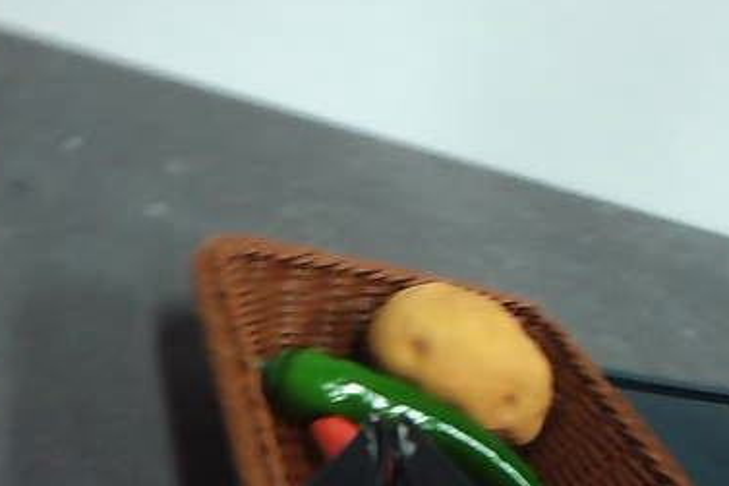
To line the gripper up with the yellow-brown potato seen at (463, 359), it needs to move 3 centimetres right.
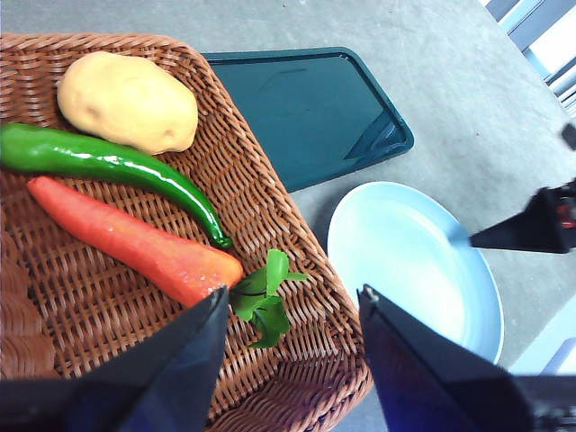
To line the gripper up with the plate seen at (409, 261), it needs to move 11 centimetres right.
